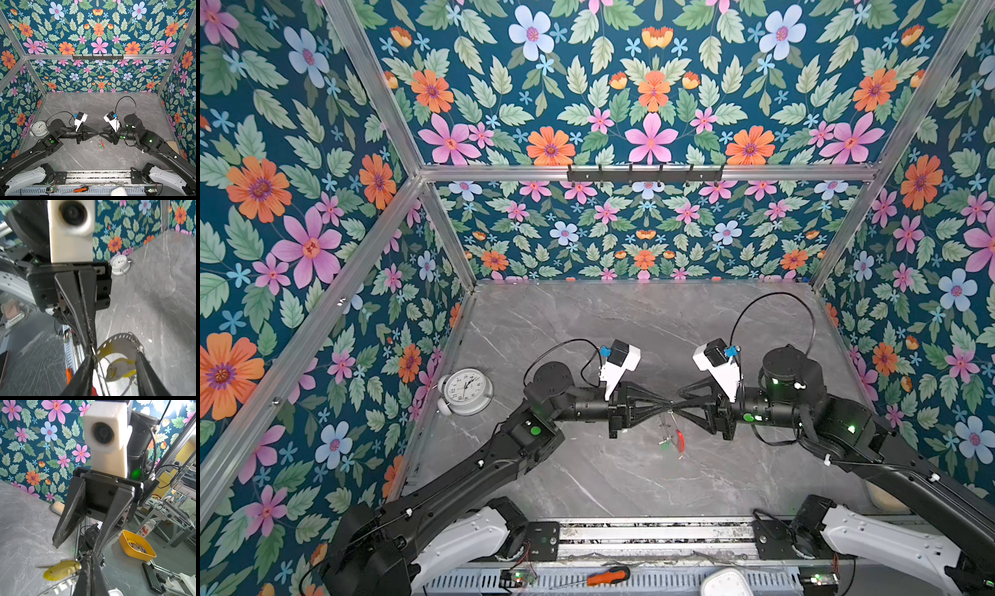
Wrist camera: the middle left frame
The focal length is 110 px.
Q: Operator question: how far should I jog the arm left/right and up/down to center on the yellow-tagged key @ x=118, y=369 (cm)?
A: 0.6 cm right and 4.1 cm down
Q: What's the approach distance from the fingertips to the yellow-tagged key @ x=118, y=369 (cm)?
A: roughly 1.4 cm
